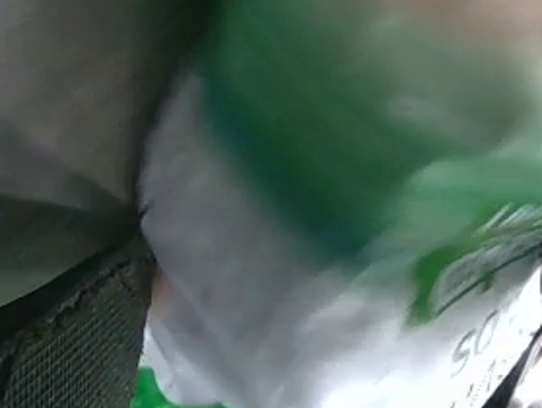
[request] Find the distance between the green bag at pixel x=408, y=123 and the camera. Use mm. Return JSON.
[reply] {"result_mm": 104}
[request] Find the distance between the point at x=408, y=393 and the camera. Use mm. Return JSON.
[reply] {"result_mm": 138}
[request] Find the distance between the point at x=261, y=302 and the camera. Use mm. Return JSON.
[reply] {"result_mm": 131}
[request] Find the distance between the point at x=191, y=146 and the camera. Use mm. Return JSON.
[reply] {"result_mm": 131}
[request] Find the distance between the point at x=133, y=102 and the camera. Use mm. Return JSON.
[reply] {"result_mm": 131}
[request] Find the distance between the point at x=397, y=298 and the camera. Use mm. Return JSON.
[reply] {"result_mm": 125}
